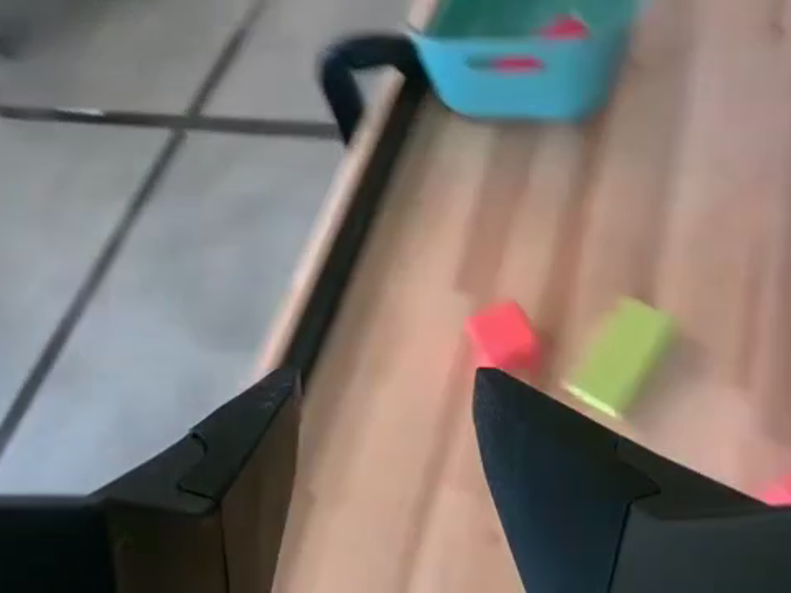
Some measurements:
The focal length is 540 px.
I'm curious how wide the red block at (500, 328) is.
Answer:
3.2 centimeters
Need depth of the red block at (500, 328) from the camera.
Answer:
28.9 centimeters
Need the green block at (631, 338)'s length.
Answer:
6.2 centimeters
